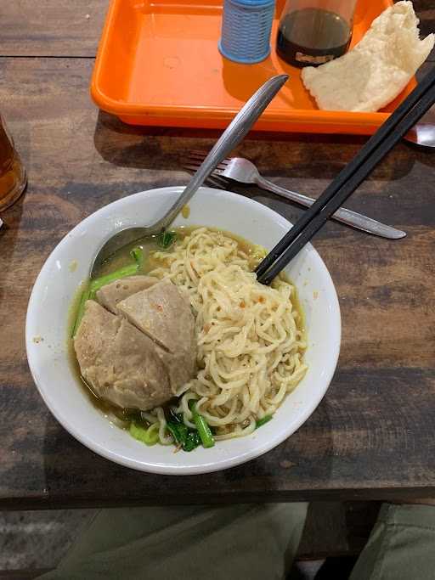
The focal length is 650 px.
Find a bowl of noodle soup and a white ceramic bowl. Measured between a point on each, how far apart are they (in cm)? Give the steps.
Bowl of noodle soup: pixel (228, 332), depth ≈ 40.3 cm
White ceramic bowl: pixel (71, 276), depth ≈ 39.4 cm
Difference in the image plane ≈ 10.0 cm
Depth difference = 40.3 - 39.4 = 0.9 cm
Straight-line distance = √(difference in the image plane² + depth difference²) = √(10.0² + 0.9²) = 10.0 cm
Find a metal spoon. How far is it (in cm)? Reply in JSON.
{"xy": [202, 171], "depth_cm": 43.4}
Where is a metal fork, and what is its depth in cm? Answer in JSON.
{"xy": [254, 177], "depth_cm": 50.5}
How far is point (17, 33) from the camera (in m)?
0.609
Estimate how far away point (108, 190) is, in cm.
50.5
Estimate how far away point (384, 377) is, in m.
0.426
